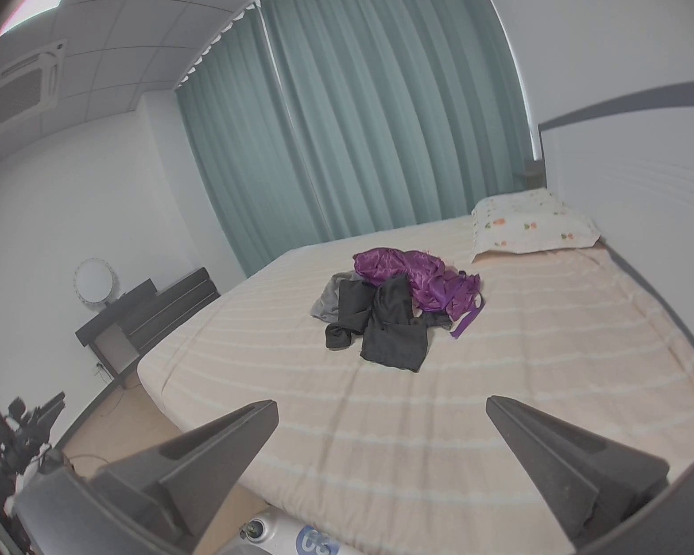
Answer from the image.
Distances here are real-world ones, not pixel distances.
Euclidean distance the point at 184,406 to the point at 444,454 - 0.70 m
viewer distance to the point at 184,406 - 0.55 m
the point at 347,176 range from camera - 1.76 m
